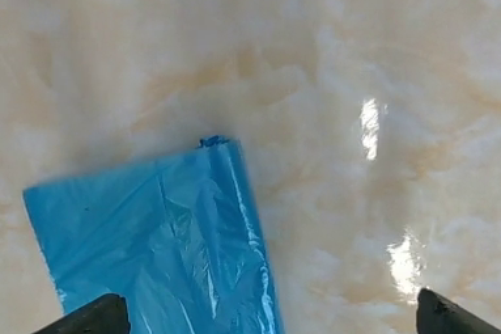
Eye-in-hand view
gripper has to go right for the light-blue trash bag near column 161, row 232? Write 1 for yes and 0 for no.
0
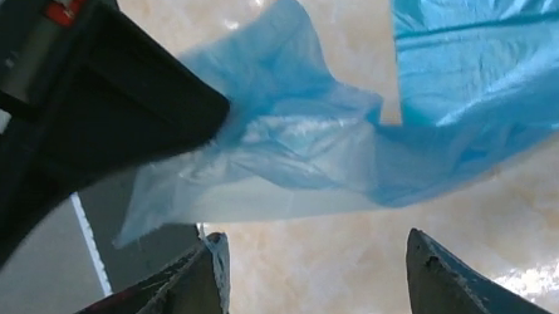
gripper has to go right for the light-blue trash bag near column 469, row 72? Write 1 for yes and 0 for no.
1
